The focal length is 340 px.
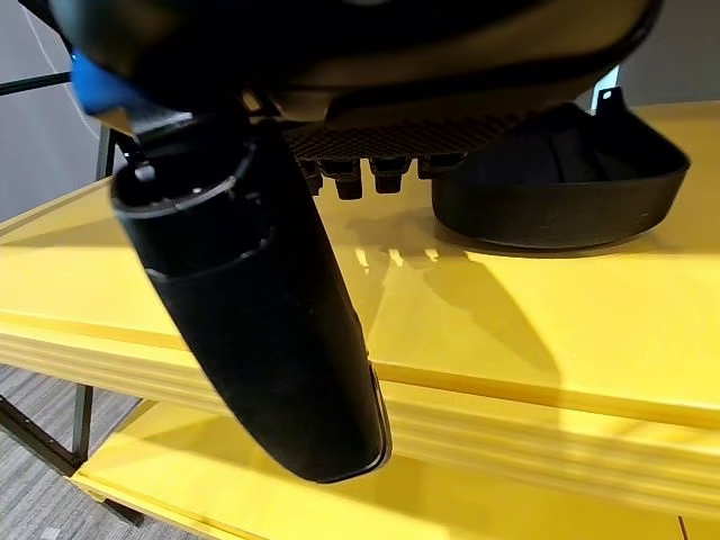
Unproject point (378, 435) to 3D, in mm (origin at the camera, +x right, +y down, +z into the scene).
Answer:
(5, 37, 80)

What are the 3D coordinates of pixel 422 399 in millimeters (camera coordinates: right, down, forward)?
(22, 42, 118)

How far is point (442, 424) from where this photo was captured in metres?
0.117

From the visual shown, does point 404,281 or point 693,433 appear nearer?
point 693,433

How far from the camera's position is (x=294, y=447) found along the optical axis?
0.073 m

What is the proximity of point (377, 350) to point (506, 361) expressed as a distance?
0.048 metres

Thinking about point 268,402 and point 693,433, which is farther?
point 693,433

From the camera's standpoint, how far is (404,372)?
0.417 feet

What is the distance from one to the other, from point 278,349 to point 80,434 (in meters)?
0.730

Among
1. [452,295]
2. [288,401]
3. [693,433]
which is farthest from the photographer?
[452,295]

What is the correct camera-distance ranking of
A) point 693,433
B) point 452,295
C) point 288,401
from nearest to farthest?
point 288,401
point 693,433
point 452,295

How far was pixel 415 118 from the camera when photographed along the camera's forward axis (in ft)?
0.205

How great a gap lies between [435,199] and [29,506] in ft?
3.756

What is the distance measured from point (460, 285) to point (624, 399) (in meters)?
0.077

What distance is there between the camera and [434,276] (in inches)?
6.83

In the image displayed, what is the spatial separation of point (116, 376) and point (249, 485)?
417mm

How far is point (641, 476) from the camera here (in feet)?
0.326

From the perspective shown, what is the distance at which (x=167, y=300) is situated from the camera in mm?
59

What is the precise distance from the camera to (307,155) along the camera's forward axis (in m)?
0.082

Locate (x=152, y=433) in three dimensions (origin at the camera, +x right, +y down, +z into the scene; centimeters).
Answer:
(-38.0, 28.4, 62.4)

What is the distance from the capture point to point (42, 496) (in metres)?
0.786

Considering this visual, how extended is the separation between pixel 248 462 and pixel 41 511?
63.9cm

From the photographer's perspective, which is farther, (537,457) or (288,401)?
(537,457)
